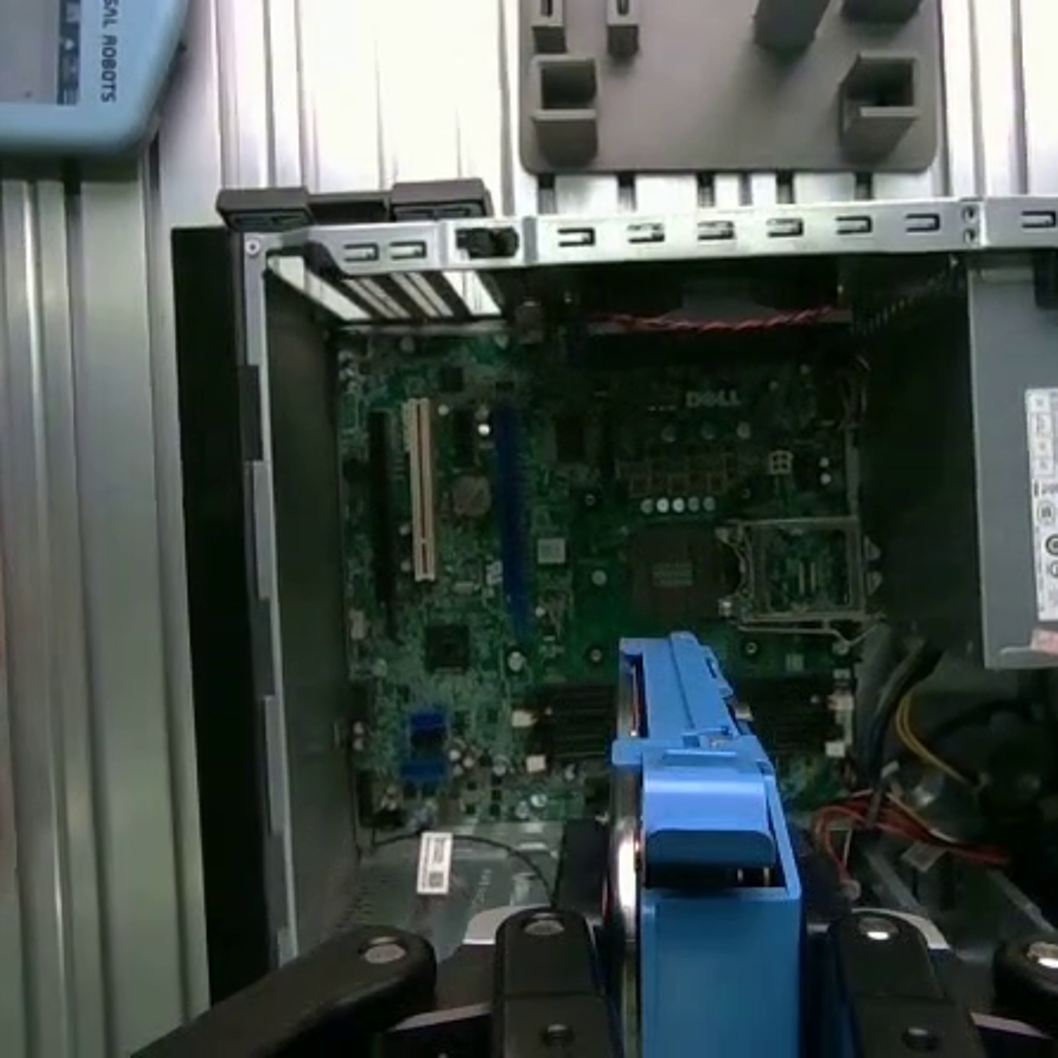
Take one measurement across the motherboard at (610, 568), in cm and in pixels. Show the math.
Actual size ~ 24.7 cm
Opposite edges: (348, 580), (871, 557)
Apparent size = sqrt((871 - 348)**2 + (580 - 557)**2) = 524 px
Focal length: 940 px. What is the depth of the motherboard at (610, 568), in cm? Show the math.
Depth = focal length * actual size / apparent size = 940 * 24.7 / 524 = 44.3 cm
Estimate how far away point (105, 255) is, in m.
0.463
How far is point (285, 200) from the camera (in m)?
0.311
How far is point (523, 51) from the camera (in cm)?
45.3
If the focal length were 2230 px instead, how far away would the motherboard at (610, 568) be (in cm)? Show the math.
Depth = focal length * actual size / apparent size = 2230 * 24.7 / 524 = 105.1 cm
